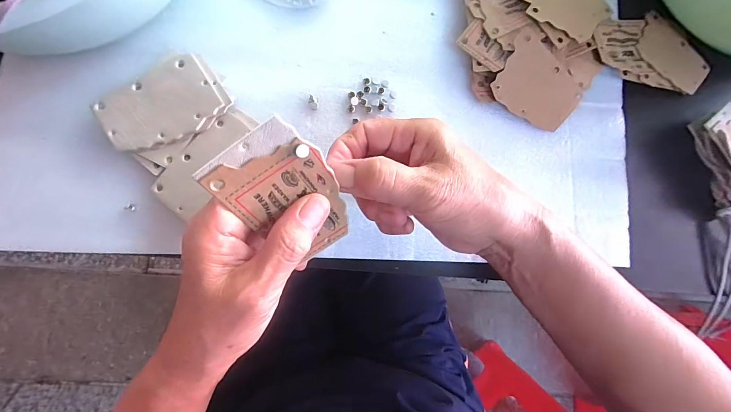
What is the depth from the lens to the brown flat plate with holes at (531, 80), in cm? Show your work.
Edges: (508, 57), (573, 111)
True size parallel to the image plane: about 7.2 cm
Size in the image = sqrt((573 - 508)^2 + (111 - 57)^2) = 85 px
Focal length: about 340 px
Distance from the camera = focal length * true size / size in the image = 340 * 7.2 / 85 = 28.8 cm
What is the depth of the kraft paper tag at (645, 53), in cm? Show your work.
Edges: (607, 19), (696, 91)
True size parallel to the image plane: about 10.5 cm
Size in the image = sqrt((696 - 607)^2 + (91 - 19)^2) = 114 px
Distance from the camera = focal length * true size / size in the image = 340 * 10.5 / 114 = 31.3 cm
